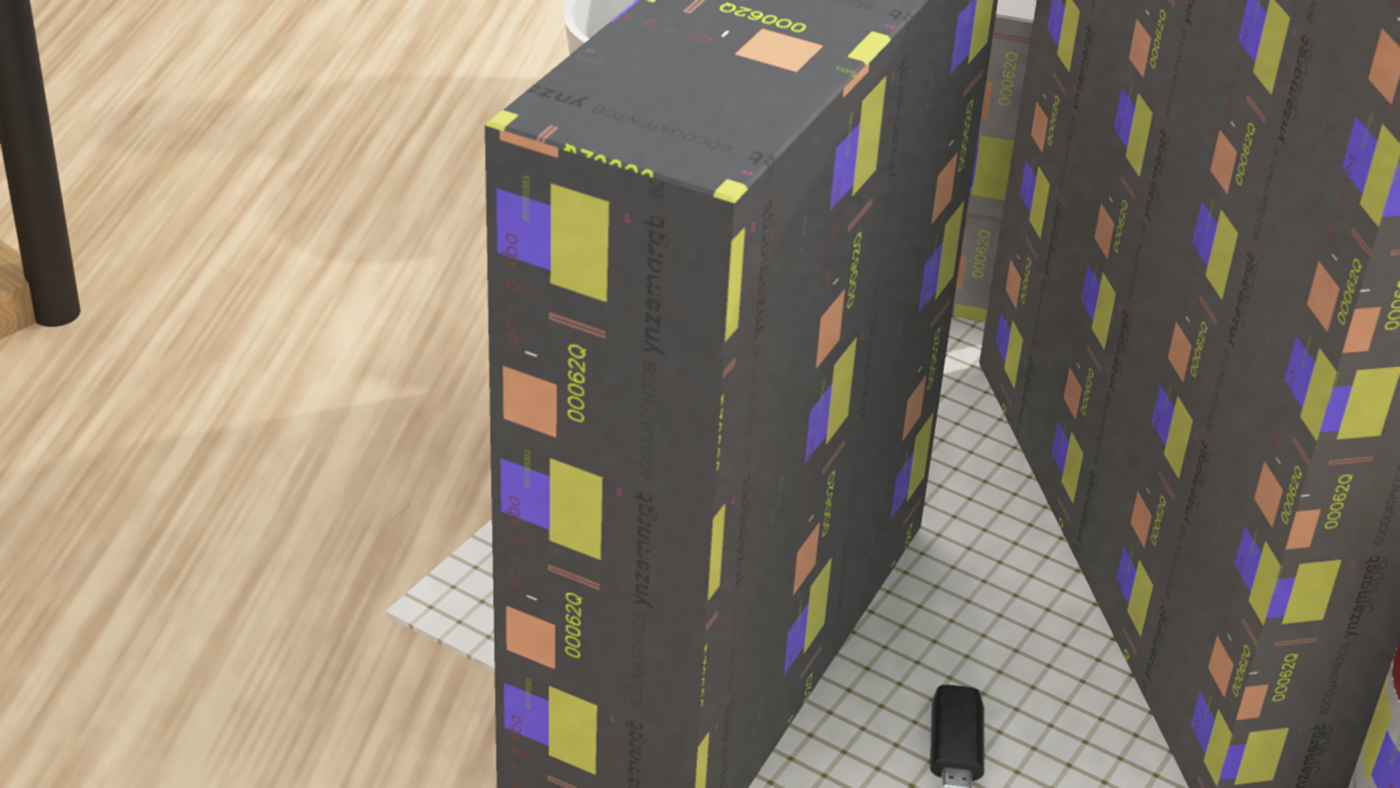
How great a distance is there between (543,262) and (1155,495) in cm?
21.9

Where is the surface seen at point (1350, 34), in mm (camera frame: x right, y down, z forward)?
(144, -80, 465)

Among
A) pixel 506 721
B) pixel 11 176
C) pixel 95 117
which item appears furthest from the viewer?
pixel 95 117

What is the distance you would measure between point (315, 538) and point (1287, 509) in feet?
0.99

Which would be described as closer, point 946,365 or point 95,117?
point 946,365

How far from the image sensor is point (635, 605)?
50.8cm

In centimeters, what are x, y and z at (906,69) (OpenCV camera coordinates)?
(5.0, -7.8, 50.5)

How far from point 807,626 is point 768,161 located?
0.604ft

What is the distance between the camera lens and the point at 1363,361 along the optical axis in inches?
19.04

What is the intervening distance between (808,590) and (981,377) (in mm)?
189

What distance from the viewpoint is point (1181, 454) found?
57.5 centimetres

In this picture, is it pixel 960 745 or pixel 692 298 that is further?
pixel 960 745

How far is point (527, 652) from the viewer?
0.54 metres

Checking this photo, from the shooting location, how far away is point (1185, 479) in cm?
57.4

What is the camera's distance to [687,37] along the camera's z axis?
0.48 meters

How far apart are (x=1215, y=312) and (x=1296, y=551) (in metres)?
0.07

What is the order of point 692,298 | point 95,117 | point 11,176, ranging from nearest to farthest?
point 692,298, point 11,176, point 95,117

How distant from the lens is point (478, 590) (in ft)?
2.10

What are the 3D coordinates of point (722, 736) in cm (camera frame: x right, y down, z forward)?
(0.6, 8.8, 54.2)

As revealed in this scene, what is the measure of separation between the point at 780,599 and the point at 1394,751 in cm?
15.6

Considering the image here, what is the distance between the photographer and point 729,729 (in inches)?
21.49

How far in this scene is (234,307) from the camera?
2.475 ft

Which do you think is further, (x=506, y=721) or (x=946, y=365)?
(x=946, y=365)
